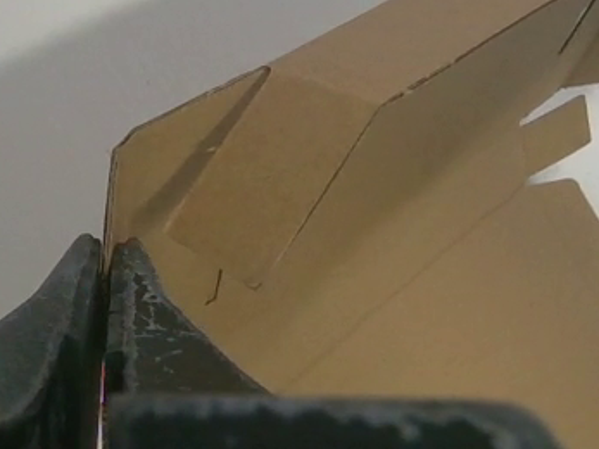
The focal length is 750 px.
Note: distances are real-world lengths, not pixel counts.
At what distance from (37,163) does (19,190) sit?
0.042 ft

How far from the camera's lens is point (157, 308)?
0.344 feet

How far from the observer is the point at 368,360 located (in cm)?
30.5

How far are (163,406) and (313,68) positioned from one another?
12.0 centimetres

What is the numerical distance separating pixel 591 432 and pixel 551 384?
1.05 inches

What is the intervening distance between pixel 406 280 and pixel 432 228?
3.0 cm

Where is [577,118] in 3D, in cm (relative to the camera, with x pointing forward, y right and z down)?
(44.0, 14.7, -5.9)

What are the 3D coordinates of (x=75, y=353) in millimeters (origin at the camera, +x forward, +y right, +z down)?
(90, -28, 16)

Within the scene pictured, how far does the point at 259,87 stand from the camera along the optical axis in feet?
0.478

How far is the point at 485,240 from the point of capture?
1.191 ft

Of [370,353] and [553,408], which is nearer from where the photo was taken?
[370,353]

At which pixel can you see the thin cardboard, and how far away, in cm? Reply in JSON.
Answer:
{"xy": [447, 249], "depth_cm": 34.7}

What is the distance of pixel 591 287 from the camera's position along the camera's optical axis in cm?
39.5

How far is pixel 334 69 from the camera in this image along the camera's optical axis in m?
0.148

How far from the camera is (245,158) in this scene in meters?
0.143

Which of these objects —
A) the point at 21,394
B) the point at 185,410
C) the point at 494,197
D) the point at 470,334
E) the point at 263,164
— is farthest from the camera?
the point at 494,197

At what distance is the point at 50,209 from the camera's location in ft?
0.839

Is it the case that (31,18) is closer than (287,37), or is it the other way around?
(31,18)
